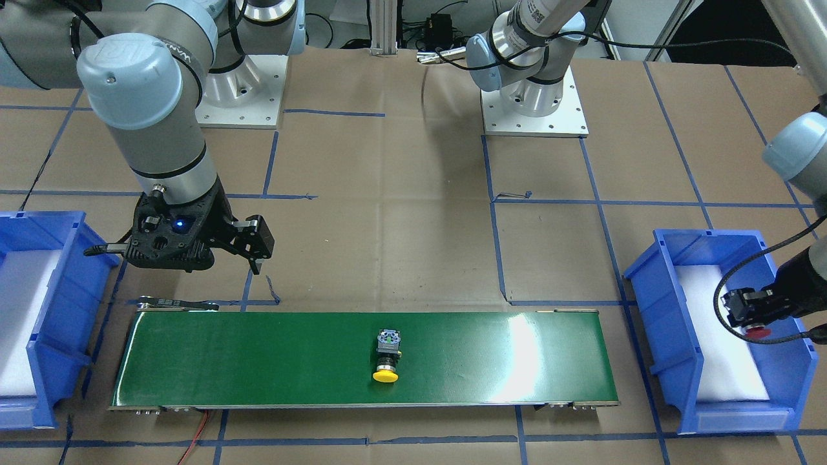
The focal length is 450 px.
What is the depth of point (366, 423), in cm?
74.4
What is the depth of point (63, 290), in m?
0.730
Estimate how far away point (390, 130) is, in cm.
107.2
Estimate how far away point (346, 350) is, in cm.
74.0
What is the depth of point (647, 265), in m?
0.834
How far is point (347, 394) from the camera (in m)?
0.700
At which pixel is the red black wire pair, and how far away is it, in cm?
(207, 414), 73.6 cm
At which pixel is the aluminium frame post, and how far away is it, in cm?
(383, 13), 108.9 cm
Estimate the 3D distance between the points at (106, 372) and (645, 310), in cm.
96.9
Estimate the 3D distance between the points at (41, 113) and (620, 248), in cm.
133.7
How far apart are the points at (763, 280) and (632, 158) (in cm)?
39.3
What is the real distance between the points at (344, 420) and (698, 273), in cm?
72.7
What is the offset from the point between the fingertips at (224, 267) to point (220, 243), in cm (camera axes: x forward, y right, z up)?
-7.5, 2.7, 3.5
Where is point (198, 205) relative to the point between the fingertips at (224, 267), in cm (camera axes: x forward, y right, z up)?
-14.1, 3.2, 7.6
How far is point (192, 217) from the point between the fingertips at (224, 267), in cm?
16.8
